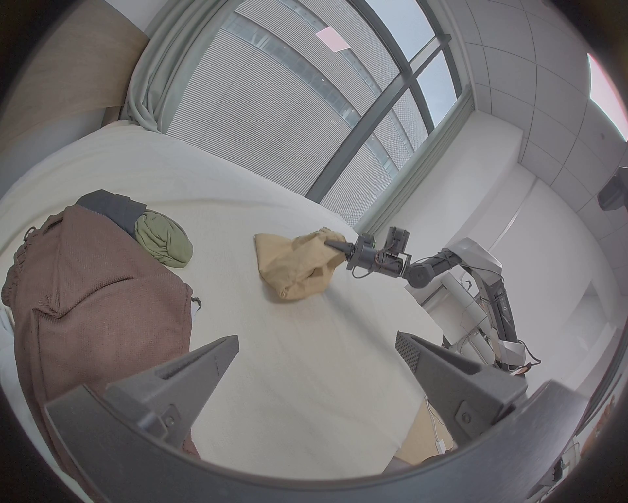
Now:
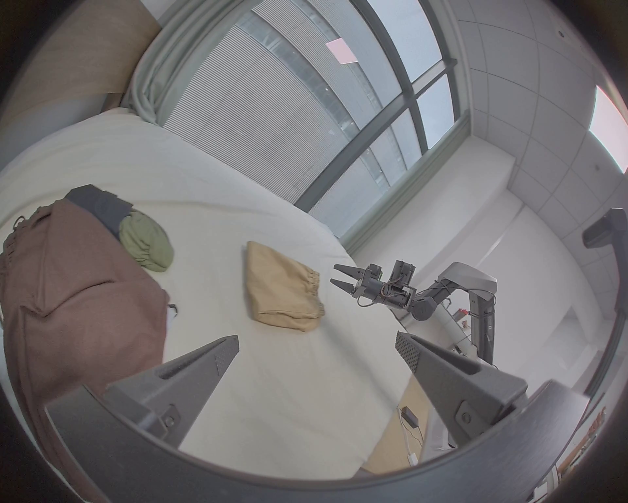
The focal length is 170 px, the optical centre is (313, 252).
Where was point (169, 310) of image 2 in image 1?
[192, 304]
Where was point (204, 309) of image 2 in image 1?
[227, 300]
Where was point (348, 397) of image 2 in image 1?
[377, 381]
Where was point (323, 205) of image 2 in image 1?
[334, 195]
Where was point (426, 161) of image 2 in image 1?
[433, 141]
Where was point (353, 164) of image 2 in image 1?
[359, 151]
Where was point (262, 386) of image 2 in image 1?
[291, 374]
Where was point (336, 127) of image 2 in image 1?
[337, 116]
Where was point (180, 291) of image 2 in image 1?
[202, 285]
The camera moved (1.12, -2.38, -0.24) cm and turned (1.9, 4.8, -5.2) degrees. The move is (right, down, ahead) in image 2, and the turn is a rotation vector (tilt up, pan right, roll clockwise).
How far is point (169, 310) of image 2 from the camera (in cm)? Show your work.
Match in image 1: (192, 304)
Lens distortion: too large to triangulate
Depth by eye ≈ 21.4 cm
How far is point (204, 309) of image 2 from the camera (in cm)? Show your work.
Match in image 1: (227, 300)
Lens distortion: too large to triangulate
Depth by eye ≈ 27.2 cm
